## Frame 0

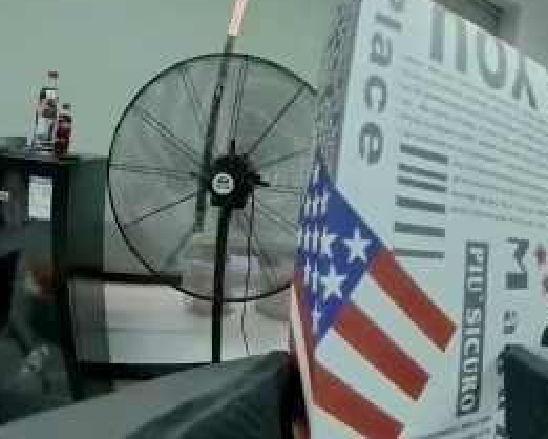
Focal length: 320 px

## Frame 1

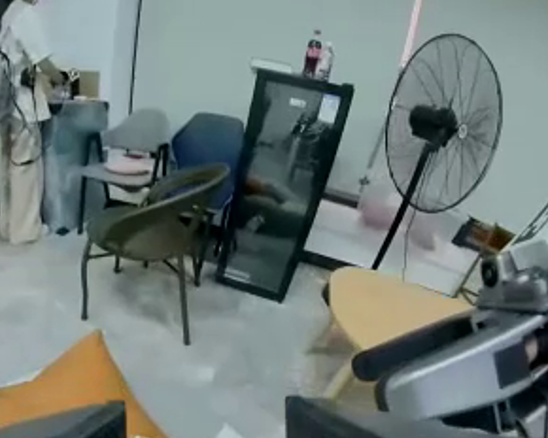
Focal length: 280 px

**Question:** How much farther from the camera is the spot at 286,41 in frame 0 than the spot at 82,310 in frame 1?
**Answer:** 0.58 m

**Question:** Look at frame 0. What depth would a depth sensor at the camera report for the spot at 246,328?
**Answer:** ~1.55 m

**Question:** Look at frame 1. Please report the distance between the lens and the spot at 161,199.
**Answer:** ~1.14 m

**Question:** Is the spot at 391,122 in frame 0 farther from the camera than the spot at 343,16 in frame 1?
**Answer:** no

